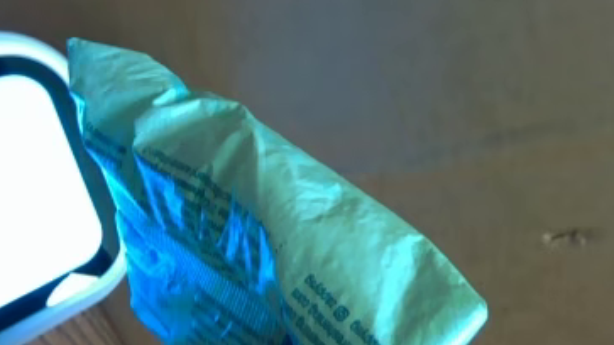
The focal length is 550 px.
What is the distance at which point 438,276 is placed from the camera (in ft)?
0.251

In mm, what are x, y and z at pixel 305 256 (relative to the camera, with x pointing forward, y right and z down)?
(80, 0, 12)

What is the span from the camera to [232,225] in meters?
0.091

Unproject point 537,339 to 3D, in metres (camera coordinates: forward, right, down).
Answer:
(0.217, 0.094, 0.068)

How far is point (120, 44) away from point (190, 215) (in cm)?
14.9

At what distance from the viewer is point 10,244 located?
0.162 m

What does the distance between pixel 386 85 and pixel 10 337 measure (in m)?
0.136

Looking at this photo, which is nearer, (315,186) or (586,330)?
(315,186)

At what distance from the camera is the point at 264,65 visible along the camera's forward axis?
0.676 feet

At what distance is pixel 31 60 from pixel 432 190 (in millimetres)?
138

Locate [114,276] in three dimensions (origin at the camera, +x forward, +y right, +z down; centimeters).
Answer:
(18.1, -6.0, 3.2)

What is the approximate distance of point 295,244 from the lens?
0.266ft

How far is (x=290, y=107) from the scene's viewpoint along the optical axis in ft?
0.689

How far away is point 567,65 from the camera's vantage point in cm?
16.8

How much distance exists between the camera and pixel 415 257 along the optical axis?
0.078 m

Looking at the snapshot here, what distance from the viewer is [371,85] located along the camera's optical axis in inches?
7.68

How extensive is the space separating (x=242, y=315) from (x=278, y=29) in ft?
0.413

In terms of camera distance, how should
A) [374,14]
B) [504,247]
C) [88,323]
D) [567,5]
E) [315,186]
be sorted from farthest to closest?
[88,323]
[504,247]
[374,14]
[567,5]
[315,186]

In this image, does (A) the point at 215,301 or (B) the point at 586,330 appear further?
(B) the point at 586,330

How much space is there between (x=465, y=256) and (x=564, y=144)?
2.32 inches

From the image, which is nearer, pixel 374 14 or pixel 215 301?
pixel 215 301

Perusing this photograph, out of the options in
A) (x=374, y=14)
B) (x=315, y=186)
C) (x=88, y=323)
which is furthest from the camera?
(x=88, y=323)

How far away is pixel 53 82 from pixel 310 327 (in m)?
0.132
